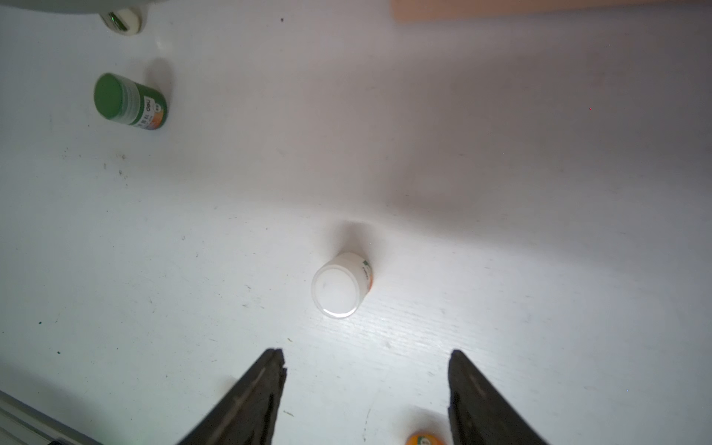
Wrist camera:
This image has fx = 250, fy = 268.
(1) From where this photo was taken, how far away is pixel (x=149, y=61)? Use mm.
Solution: roughly 221 millimetres
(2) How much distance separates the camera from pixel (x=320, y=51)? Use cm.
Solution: roughly 18 centimetres
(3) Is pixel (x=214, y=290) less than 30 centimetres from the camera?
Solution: yep
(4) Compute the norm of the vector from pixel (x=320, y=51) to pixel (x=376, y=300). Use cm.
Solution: roughly 17 centimetres
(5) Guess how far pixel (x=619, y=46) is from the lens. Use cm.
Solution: roughly 14 centimetres
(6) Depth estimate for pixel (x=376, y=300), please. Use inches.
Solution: roughly 7 inches
